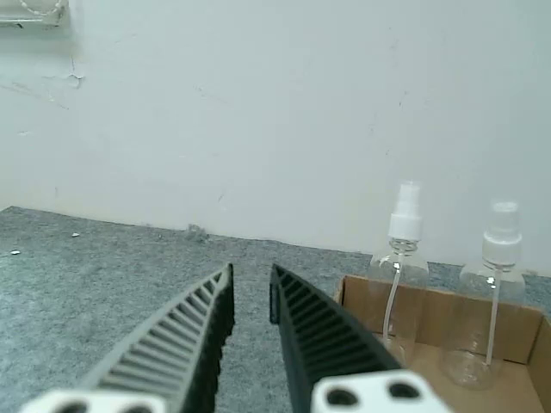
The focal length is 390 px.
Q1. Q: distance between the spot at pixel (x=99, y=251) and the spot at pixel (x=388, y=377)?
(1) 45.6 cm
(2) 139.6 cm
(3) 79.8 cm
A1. (1)

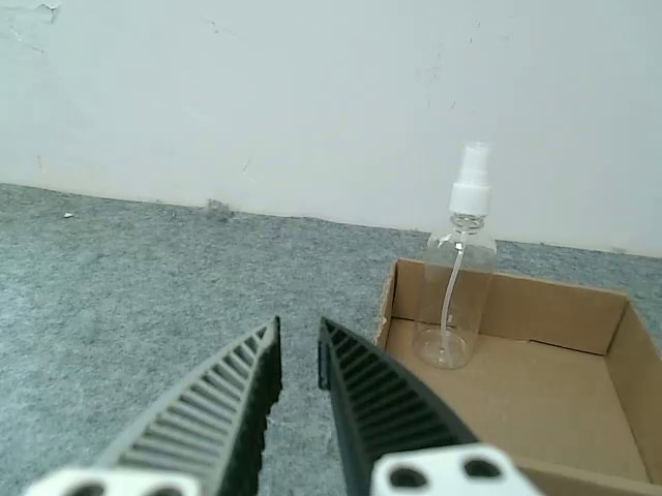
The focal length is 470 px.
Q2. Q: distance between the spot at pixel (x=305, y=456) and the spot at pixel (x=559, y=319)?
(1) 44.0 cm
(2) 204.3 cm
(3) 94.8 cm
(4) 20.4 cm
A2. (4)

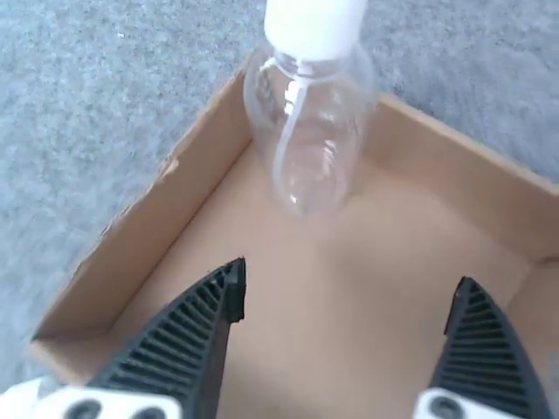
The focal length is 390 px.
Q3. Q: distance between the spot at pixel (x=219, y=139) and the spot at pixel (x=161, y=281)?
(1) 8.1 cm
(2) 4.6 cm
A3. (1)

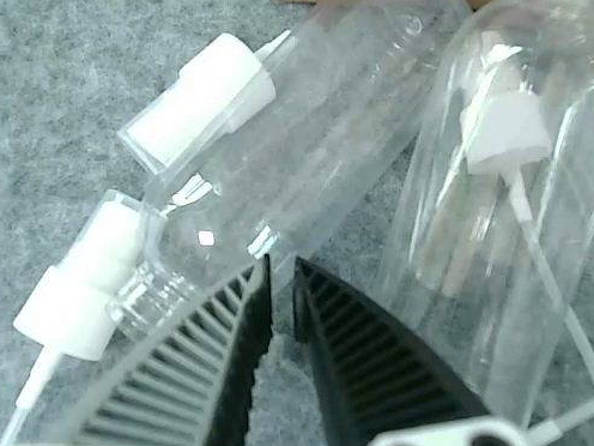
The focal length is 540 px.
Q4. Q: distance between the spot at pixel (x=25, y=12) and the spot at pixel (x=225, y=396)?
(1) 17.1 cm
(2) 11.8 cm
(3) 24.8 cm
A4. (1)

